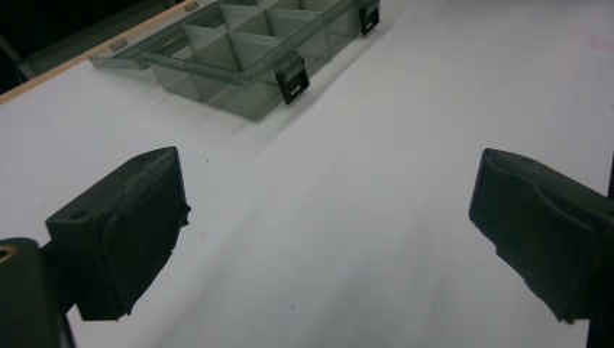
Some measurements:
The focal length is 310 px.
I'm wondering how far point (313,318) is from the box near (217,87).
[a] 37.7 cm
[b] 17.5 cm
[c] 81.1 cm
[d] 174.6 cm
[b]
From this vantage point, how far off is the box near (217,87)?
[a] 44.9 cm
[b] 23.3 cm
[b]
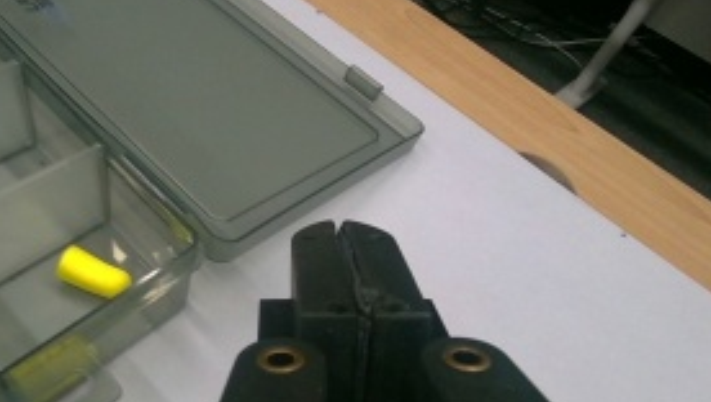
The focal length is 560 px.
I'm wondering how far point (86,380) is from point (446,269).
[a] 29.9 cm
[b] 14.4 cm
[b]
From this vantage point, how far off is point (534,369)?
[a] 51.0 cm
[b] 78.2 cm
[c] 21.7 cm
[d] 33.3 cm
[c]
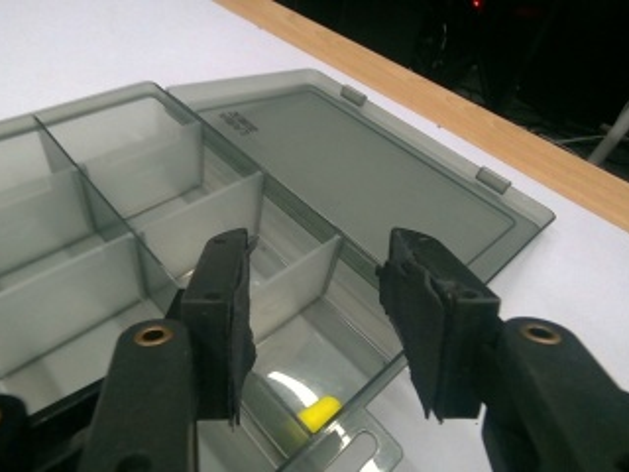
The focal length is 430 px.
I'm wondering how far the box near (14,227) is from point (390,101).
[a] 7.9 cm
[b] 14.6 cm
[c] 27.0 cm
[c]
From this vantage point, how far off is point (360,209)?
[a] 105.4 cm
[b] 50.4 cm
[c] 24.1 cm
[c]
